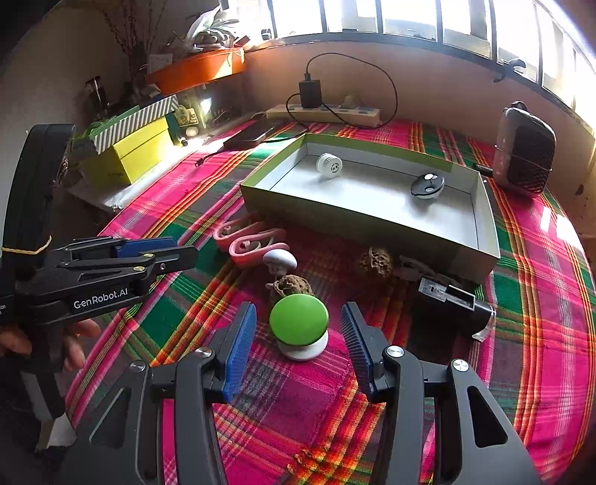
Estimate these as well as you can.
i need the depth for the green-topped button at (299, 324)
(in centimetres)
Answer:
12.0 centimetres
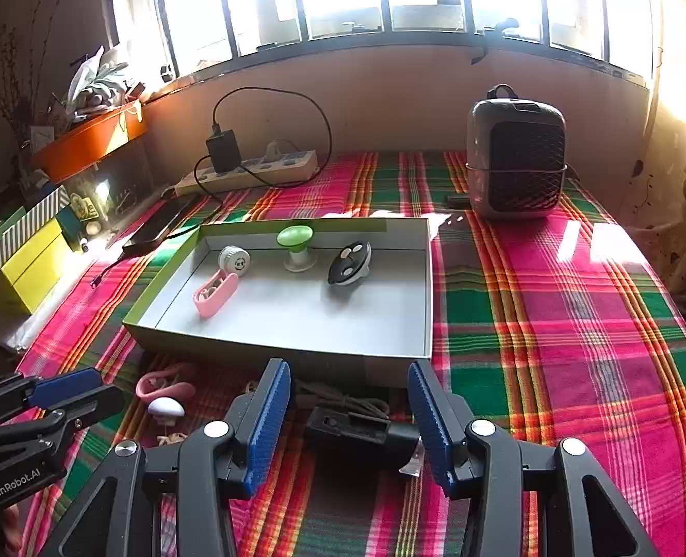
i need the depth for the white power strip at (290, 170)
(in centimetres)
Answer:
45.5 centimetres
